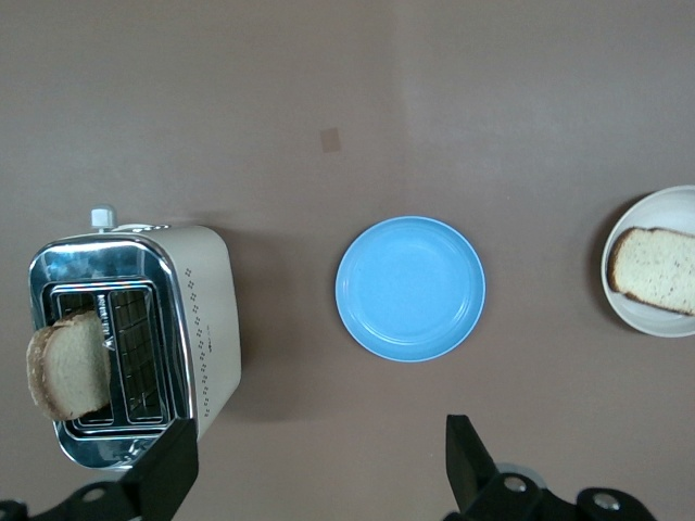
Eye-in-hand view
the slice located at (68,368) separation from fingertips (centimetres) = 35.0
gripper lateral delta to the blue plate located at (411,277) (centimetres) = right by 9.1
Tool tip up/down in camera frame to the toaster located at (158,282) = up
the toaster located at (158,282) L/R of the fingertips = left
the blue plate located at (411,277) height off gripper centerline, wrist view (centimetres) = up by 1.0
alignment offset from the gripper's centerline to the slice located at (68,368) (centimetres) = left by 25.9, then down by 5.7
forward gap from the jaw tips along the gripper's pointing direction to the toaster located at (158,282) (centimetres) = 24.5
